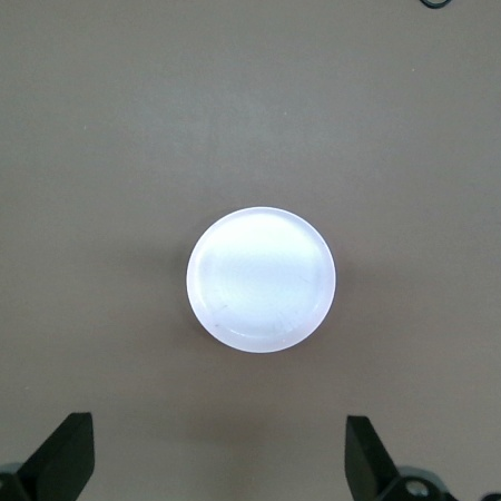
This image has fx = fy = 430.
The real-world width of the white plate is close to 7.2 inches.
